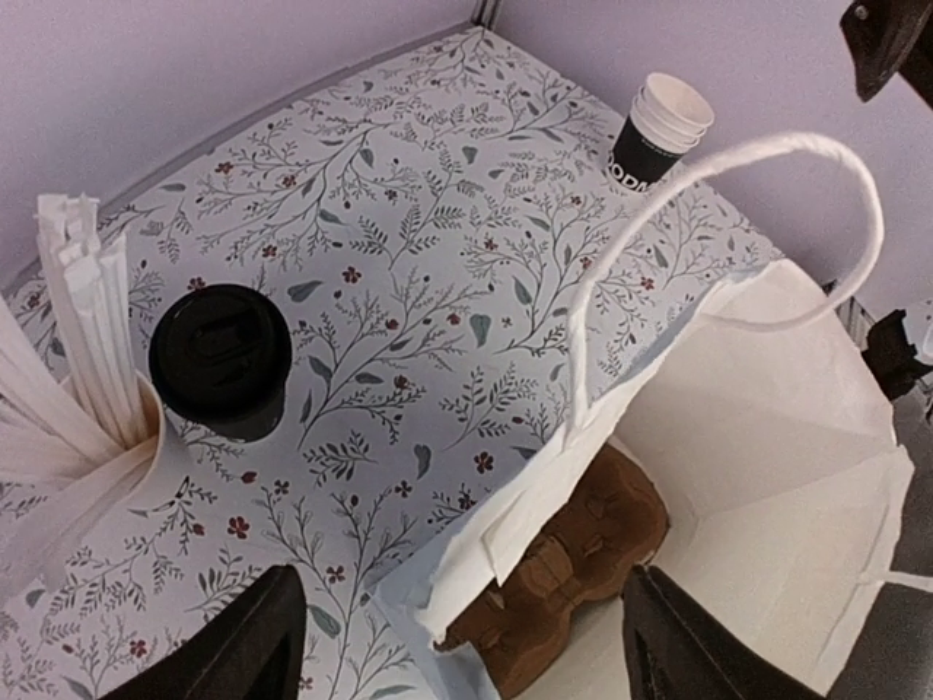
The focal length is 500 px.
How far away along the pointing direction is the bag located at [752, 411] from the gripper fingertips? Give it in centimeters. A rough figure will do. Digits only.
14
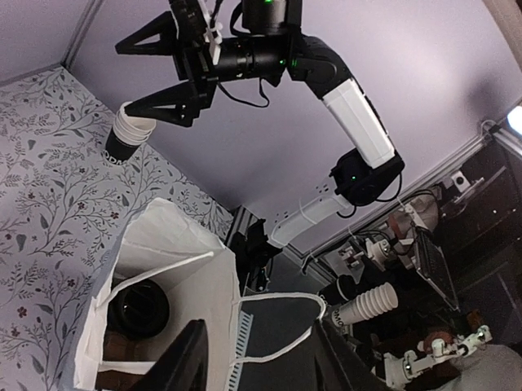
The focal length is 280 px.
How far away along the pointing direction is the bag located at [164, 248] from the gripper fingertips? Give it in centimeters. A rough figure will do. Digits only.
20
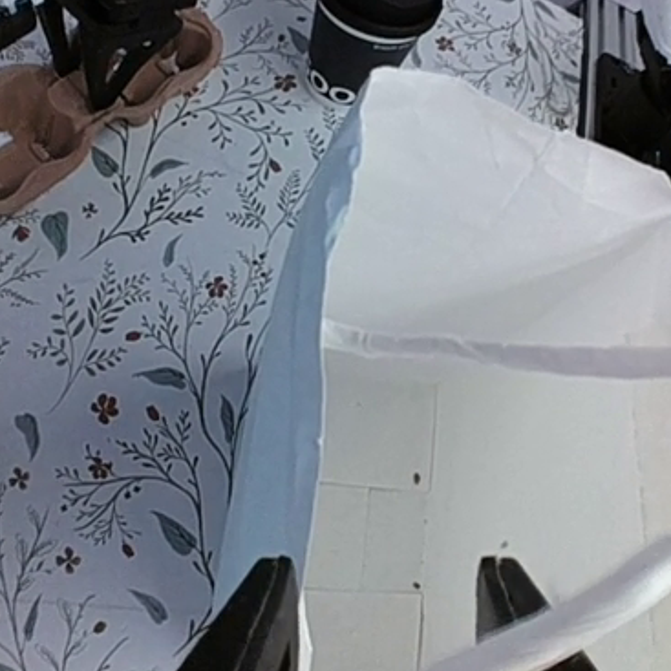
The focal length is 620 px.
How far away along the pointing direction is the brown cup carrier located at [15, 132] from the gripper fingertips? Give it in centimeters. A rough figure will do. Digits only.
32
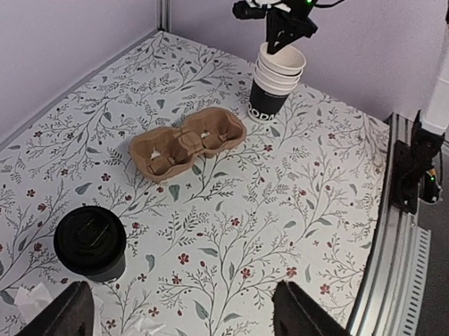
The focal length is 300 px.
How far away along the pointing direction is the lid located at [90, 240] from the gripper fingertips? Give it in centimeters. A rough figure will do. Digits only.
19
